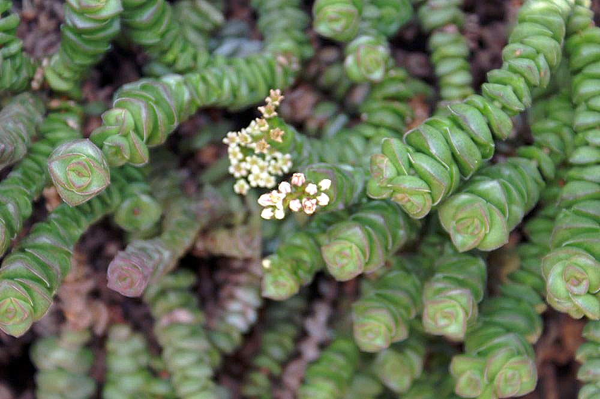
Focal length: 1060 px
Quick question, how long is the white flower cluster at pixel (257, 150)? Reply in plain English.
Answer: Roughly 3.0 centimetres.
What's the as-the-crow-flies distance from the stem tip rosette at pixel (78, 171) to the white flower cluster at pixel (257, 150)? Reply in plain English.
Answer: Just about 5.4 centimetres.
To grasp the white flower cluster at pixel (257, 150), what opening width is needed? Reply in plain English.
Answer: About 2.0 centimetres.
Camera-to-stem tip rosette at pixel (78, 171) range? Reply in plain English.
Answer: About 25.5 centimetres.
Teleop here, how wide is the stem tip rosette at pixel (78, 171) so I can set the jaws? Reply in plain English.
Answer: It measures about 1.5 centimetres.
